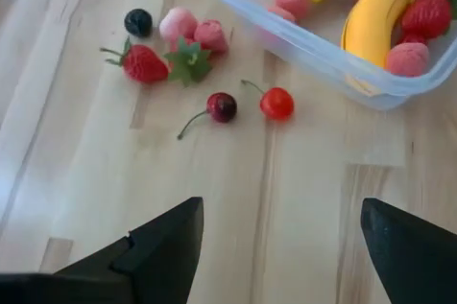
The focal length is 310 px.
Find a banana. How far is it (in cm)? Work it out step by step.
Position in the image: (385, 0)
Edge pixels: (353, 8), (393, 26)
Span in the image = sqrt((393 - 353)^2 + (26 - 8)^2) = 44 px
Real span ≈ 3.1 cm
Distance from the camera = focal length * real span / span in the image = 310 * 3.1 / 44 = 21.8 cm
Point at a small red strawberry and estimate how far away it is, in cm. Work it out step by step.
Position in the image: (140, 62)
Edge pixels: (126, 73), (145, 46)
Span in the image = sqrt((145 - 126)^2 + (73 - 46)^2) = 33 px
Real span ≈ 2.7 cm
Distance from the camera = focal length * real span / span in the image = 310 * 2.7 / 33 = 25.4 cm
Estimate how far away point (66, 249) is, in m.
0.24
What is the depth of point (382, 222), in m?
0.09
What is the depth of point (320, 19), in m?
0.27
